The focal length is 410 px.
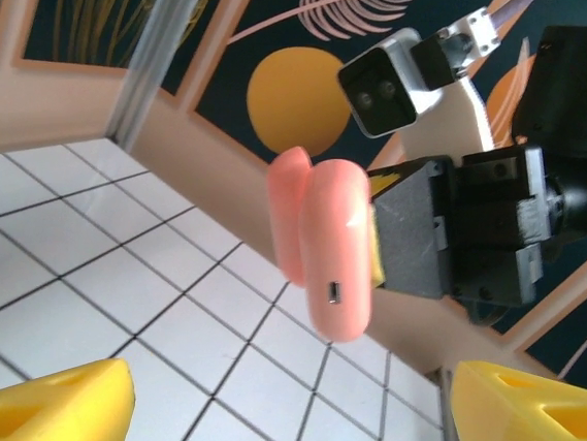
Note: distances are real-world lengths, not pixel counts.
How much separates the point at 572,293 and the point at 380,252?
0.624m

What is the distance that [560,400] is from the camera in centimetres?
7.3

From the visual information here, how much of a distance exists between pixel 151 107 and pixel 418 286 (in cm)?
68.9

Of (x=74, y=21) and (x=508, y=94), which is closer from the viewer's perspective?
(x=74, y=21)

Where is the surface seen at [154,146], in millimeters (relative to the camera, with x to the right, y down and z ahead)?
(-260, -138, 758)

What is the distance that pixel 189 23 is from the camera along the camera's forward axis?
2.226 feet

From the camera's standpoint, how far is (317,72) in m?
0.650

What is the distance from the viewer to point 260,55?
2.187ft

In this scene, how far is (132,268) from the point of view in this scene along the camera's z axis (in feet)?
1.592

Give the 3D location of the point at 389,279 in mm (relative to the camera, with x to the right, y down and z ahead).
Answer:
(39, 24, 165)

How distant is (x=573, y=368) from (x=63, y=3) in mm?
918

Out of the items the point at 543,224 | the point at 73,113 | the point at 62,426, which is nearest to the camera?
the point at 62,426

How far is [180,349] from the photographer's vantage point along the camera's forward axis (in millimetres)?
429

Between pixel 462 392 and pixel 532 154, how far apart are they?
12.3 centimetres

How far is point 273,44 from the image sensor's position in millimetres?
656

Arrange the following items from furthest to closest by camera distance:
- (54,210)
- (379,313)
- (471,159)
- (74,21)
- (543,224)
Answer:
(379,313) > (74,21) > (54,210) > (471,159) > (543,224)

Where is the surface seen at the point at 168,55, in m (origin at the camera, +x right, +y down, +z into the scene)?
(-0.213, -0.282, 0.696)

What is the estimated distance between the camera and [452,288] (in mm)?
190

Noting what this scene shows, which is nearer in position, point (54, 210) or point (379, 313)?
point (54, 210)

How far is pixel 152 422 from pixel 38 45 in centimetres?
47.1

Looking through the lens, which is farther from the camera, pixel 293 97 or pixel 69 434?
pixel 293 97

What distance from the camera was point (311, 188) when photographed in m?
0.120

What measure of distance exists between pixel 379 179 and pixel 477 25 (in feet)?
0.276
